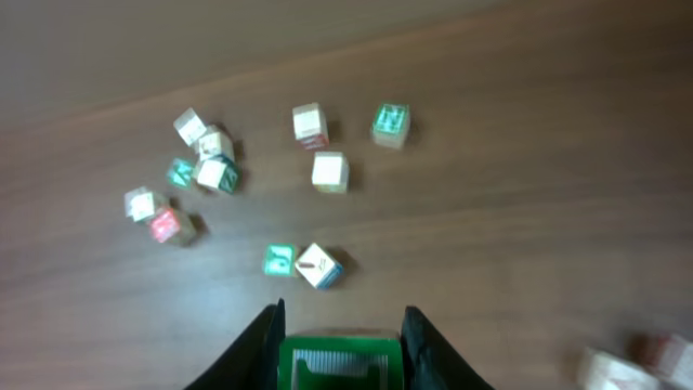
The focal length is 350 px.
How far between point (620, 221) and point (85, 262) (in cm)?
58.2

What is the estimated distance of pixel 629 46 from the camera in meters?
0.35

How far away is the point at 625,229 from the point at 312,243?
0.29 m

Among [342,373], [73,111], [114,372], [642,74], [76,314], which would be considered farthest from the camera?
[73,111]

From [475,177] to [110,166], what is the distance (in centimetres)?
46.1

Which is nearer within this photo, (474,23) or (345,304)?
(345,304)

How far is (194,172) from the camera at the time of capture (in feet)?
1.30

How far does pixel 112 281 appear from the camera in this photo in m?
0.41

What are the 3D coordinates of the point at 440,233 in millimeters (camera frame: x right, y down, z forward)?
(94, 38, 340)

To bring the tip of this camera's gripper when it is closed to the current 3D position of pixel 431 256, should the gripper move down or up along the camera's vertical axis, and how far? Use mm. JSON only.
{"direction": "down", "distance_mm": 24}

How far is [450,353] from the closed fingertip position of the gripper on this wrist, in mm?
35

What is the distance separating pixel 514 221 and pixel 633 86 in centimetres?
18.0

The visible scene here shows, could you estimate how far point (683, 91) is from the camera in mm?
326

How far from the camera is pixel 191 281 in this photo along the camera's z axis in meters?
0.39

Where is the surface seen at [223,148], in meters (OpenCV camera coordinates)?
(-0.137, -0.052, 0.402)

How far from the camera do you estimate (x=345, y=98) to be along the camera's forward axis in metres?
0.41

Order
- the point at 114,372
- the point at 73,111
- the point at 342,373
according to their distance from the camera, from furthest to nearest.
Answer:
the point at 73,111, the point at 114,372, the point at 342,373

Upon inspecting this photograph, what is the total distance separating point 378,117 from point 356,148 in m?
0.05

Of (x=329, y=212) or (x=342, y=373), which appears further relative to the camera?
(x=329, y=212)

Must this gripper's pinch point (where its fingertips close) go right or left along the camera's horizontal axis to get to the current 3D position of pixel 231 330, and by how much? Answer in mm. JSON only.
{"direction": "left", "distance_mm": 115}

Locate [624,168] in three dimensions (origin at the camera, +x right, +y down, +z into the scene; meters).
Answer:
(0.257, -0.024, 0.318)

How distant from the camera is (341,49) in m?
0.44

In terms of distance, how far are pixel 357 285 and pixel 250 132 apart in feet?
0.74

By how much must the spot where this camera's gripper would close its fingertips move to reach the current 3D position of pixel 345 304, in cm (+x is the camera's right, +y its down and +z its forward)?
(0.3, 7.3, 24.6)

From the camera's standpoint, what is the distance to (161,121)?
47.1 cm

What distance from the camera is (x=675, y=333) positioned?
27.4cm

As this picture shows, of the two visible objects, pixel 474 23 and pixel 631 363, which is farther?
pixel 474 23
